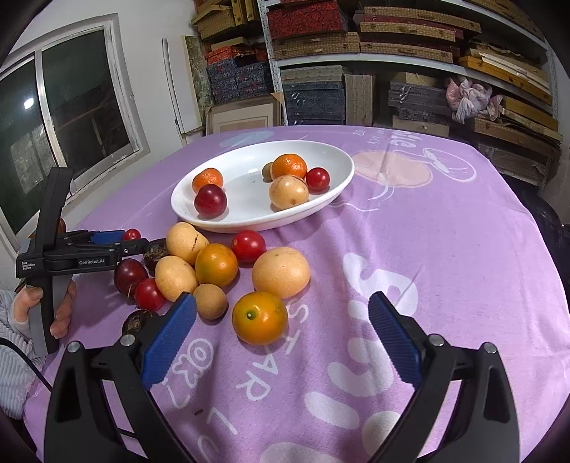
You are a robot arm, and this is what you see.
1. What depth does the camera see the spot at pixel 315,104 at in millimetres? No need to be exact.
The depth of the spot at pixel 315,104 is 1211mm.
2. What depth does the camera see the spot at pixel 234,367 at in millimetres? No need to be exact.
The depth of the spot at pixel 234,367 is 131mm.
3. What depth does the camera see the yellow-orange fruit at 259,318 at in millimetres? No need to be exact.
The depth of the yellow-orange fruit at 259,318 is 127mm.
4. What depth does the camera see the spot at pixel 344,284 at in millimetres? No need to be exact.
The depth of the spot at pixel 344,284 is 165mm.
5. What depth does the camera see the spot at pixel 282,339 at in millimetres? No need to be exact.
The depth of the spot at pixel 282,339 is 147mm.
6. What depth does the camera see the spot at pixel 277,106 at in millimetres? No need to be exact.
The depth of the spot at pixel 277,106 is 1225mm.
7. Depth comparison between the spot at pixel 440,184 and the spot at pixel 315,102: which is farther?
Measured from the camera, the farther of the spot at pixel 440,184 and the spot at pixel 315,102 is the spot at pixel 315,102.
